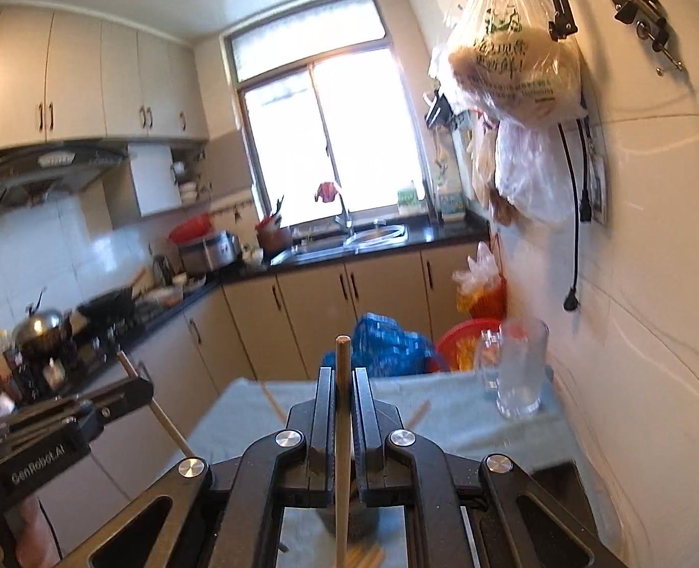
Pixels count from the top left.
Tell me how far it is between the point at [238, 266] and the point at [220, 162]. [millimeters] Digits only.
822
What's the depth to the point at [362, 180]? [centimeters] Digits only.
195.0
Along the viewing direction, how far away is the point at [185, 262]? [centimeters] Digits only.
162.3
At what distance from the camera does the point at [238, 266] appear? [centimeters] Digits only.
176.4
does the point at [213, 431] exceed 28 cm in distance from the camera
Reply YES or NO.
YES.
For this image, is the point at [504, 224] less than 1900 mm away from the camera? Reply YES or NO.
YES.
